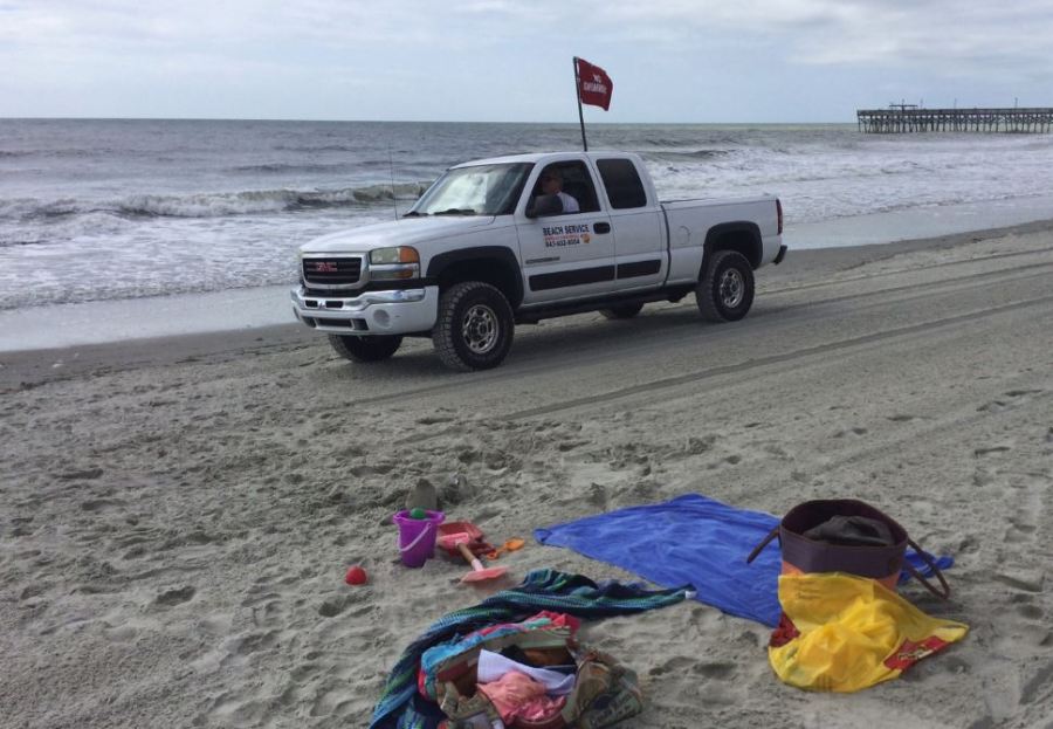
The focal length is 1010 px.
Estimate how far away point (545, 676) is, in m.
3.355
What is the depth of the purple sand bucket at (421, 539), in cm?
479.7
